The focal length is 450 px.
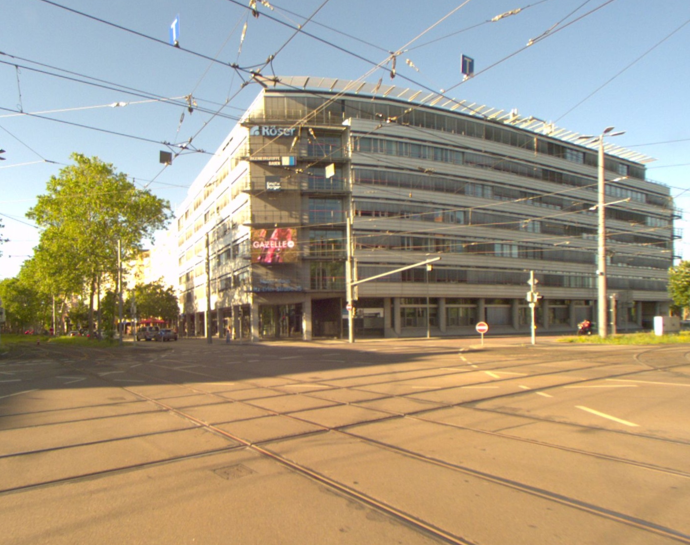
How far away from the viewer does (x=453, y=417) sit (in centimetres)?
895

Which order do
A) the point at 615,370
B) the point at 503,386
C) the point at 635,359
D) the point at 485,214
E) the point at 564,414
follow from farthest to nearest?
the point at 485,214
the point at 635,359
the point at 615,370
the point at 503,386
the point at 564,414

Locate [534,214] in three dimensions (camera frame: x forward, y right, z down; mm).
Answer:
(61555, 21334, -6397)

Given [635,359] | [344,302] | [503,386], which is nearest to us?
[503,386]

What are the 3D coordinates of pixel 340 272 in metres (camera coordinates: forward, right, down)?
(48.57, -0.98, 0.12)

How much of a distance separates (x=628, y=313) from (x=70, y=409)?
2773 inches

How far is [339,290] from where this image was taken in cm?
4833

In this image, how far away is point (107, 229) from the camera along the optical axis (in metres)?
37.8

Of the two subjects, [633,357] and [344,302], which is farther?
[344,302]

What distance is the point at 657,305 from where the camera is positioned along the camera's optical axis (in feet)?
272

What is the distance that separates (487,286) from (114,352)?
136ft

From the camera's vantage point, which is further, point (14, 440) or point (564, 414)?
point (564, 414)

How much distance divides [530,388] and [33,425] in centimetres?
1245

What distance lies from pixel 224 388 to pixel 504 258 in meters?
50.8

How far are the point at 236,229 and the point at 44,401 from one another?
40.9 m

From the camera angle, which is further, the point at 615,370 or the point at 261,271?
the point at 261,271

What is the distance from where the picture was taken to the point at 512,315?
2345 inches

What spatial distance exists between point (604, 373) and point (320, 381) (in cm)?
990

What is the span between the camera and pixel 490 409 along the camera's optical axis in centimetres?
990

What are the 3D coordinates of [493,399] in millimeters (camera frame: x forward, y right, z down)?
(11318, 3321, 3035)

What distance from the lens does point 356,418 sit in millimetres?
8569

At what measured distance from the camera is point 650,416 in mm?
9571

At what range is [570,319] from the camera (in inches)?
2652
